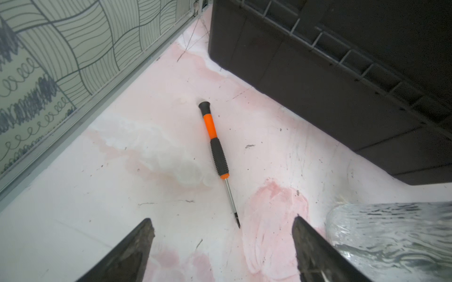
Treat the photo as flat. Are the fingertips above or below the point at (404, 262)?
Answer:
above
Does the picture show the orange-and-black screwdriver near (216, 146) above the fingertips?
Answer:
yes
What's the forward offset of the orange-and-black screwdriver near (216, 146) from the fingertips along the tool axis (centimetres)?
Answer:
10.2 cm
